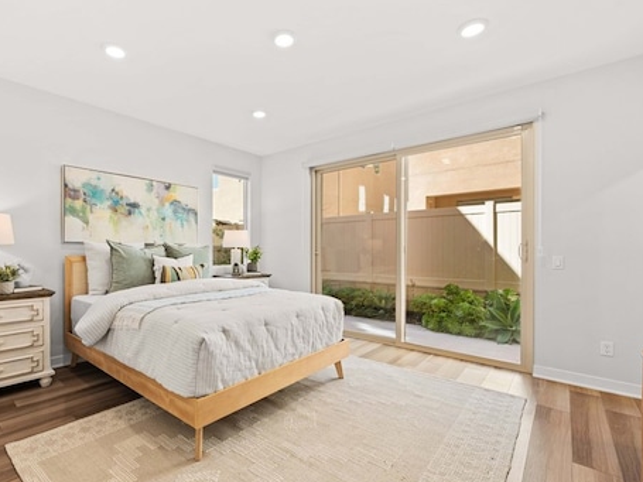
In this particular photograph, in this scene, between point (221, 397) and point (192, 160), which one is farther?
point (192, 160)

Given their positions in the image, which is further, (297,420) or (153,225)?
(153,225)

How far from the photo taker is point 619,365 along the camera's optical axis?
2.85 meters

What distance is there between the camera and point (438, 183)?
152 inches

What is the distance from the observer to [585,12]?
7.65 feet

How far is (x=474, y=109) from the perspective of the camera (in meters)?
3.51

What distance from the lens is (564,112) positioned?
3.11m

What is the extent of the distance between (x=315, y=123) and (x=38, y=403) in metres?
3.55

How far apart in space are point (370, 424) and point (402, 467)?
1.33 ft

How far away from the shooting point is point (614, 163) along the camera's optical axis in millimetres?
2920

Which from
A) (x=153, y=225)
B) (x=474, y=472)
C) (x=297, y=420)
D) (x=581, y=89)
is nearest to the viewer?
(x=474, y=472)

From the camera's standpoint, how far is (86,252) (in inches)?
119

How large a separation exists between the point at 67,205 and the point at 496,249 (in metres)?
4.02

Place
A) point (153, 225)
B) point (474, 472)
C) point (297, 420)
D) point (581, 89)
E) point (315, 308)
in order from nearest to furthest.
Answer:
point (474, 472), point (297, 420), point (315, 308), point (581, 89), point (153, 225)

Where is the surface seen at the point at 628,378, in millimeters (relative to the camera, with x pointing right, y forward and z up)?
(2216, 2826, -1011)

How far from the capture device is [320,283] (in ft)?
15.2

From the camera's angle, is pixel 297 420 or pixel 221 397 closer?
pixel 221 397

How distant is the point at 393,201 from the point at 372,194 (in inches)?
11.5

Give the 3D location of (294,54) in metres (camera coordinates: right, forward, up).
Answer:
(-0.21, 2.60, 1.35)

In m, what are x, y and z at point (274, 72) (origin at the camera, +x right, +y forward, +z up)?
(-0.40, 2.86, 1.35)

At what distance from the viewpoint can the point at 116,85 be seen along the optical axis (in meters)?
2.90

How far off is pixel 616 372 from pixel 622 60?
2.32m

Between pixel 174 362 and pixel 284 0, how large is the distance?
6.88 ft
